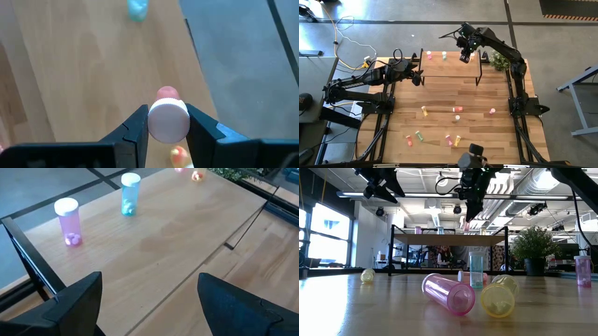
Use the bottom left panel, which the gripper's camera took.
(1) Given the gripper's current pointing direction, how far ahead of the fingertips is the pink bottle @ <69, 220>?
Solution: 13.8cm
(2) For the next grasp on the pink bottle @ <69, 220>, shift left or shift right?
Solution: left
